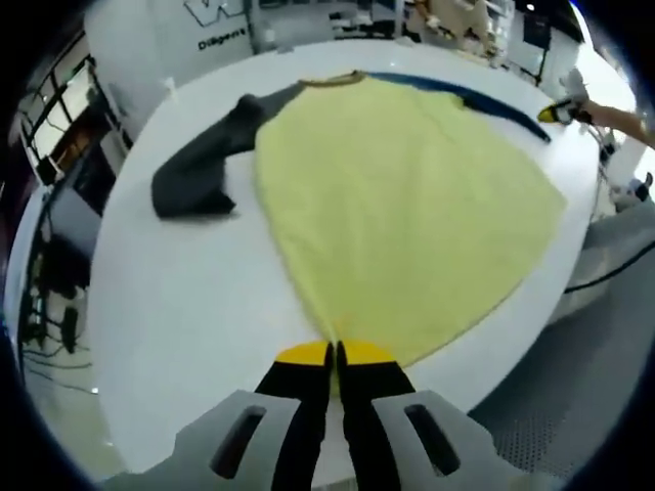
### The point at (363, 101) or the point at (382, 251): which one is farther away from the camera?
the point at (363, 101)

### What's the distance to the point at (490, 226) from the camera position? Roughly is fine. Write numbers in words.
sixteen centimetres

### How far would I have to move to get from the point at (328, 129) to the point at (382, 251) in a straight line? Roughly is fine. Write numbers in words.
fifteen centimetres

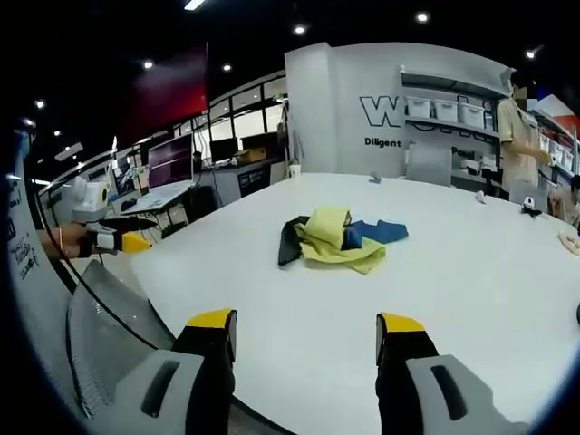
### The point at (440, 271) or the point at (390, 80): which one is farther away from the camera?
the point at (390, 80)

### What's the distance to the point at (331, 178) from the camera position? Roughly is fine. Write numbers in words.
one hundred thirteen centimetres

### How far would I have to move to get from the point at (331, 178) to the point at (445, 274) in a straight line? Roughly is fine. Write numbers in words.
ninety-two centimetres

